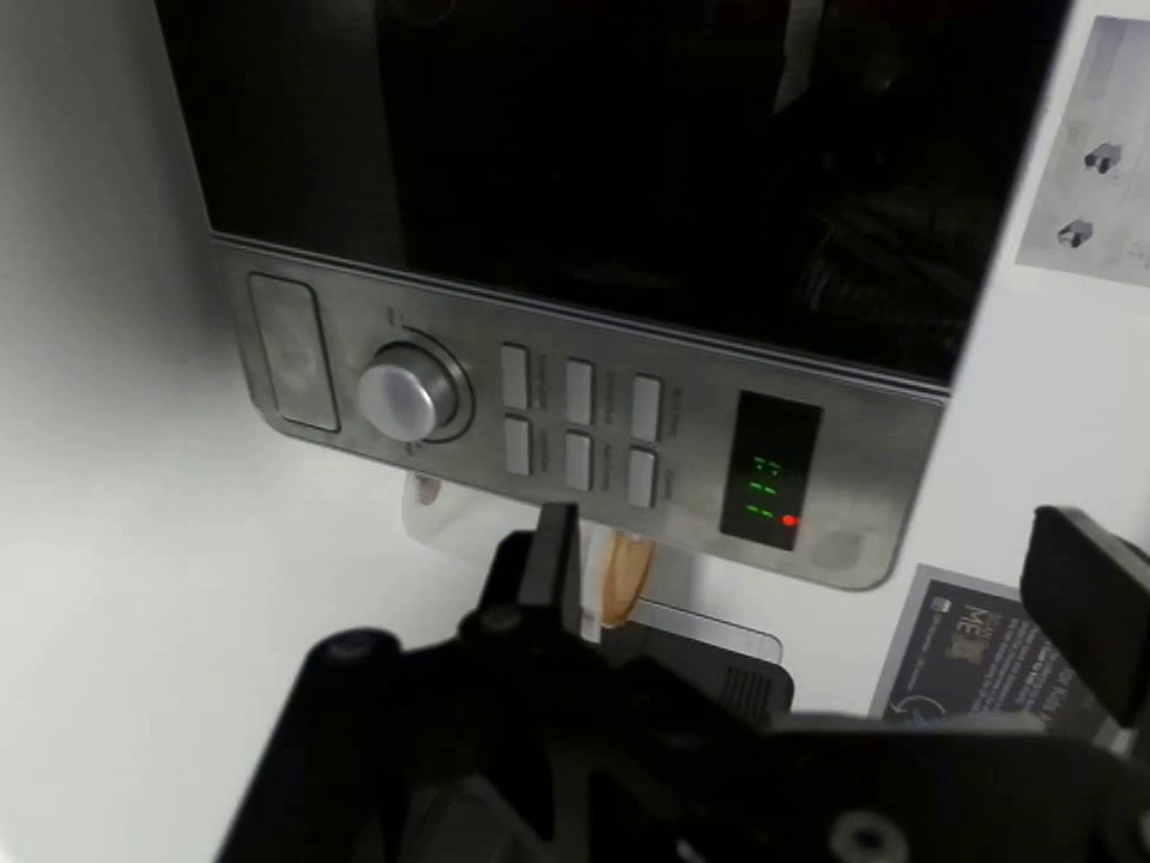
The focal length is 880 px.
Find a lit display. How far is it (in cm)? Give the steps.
Location: (770, 470)
Edges: (730, 463), (807, 479)
Size in the image = sqrt((807 - 730)^2 + (479 - 463)^2) = 79 px
Physical size ≈ 2.3 cm
Distance = focal length * physical size / size in the image = 880 * 2.3 / 79 = 25.6 cm
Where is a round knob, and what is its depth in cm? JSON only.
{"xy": [405, 394], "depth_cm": 28.3}
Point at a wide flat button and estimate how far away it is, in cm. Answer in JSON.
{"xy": [296, 352], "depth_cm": 30.5}
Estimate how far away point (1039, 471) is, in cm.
75.5
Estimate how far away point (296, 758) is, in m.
0.089
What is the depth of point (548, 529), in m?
0.144
